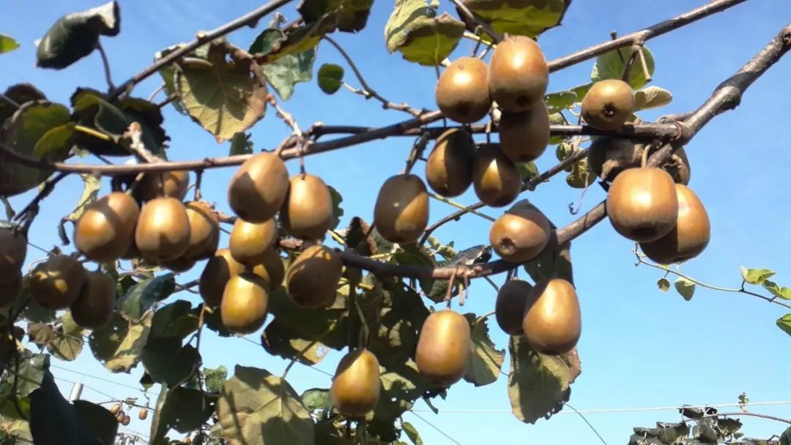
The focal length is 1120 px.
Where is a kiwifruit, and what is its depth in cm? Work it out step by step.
Position in the image: (682, 231)
Endpoints: (663, 263), (700, 200)
Apparent span = √((700 − 663)² + (263 − 200)²) = 73 px
True span ≈ 5.8 cm
Depth = focal length × true span ÷ apparent span = 1120 × 5.8 ÷ 73 = 89.0 cm
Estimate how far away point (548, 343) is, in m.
0.888
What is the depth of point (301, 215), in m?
0.900
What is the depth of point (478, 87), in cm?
88.6
